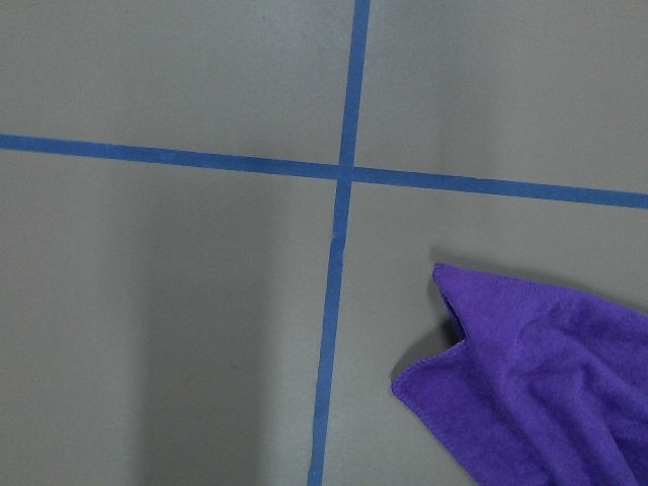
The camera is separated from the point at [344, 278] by 31.8cm.
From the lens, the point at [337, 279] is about 31.7cm away.
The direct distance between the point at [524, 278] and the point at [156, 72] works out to 28.6cm.
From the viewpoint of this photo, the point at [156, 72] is 31.4cm away.
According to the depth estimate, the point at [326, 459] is 32.1cm from the camera.
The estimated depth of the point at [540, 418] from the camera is 31.1cm.
